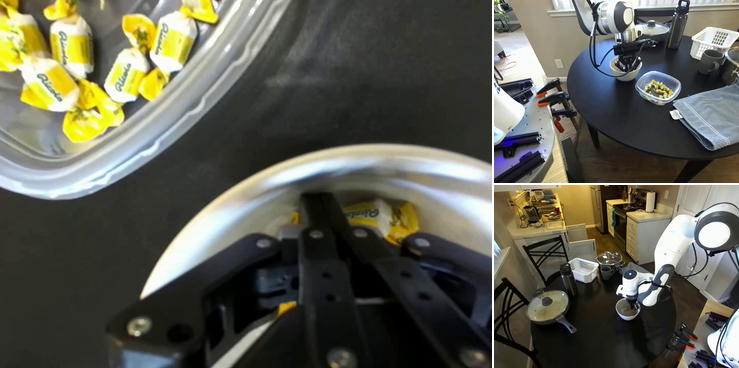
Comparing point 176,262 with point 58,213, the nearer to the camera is point 176,262.
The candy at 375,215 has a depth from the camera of 0.16 m.
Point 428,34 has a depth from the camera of 0.17 m.
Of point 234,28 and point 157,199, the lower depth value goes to point 234,28.
